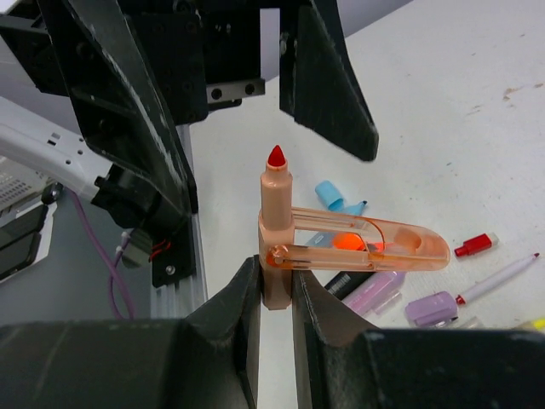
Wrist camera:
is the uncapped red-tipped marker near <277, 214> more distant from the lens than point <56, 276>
No
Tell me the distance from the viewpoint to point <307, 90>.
15.2 cm
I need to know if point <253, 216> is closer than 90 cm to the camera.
Yes
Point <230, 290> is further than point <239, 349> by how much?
3.9 cm
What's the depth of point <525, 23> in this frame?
46.8 cm
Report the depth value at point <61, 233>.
65.9 cm
